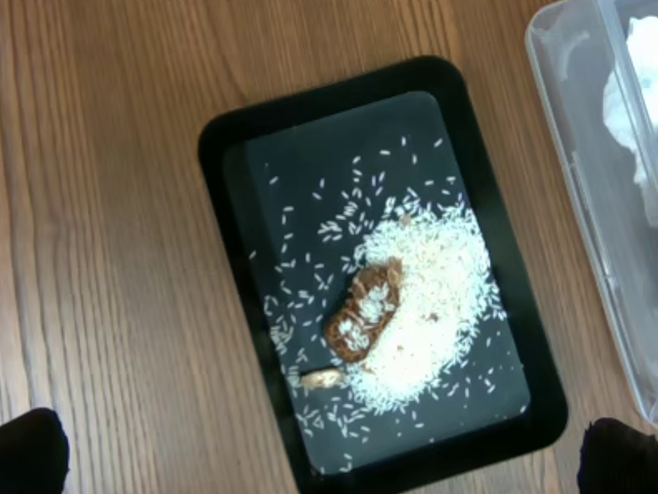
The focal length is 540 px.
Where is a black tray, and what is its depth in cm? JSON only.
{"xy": [241, 150], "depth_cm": 39.6}
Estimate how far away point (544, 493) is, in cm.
38.8
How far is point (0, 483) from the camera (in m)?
0.077
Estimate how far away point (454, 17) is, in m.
0.407
